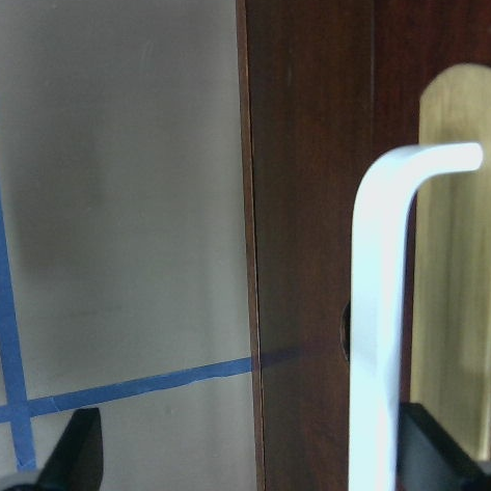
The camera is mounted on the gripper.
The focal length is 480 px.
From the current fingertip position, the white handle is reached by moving 3.3 centimetres to the right, 7.5 centimetres up and 3.1 centimetres back.
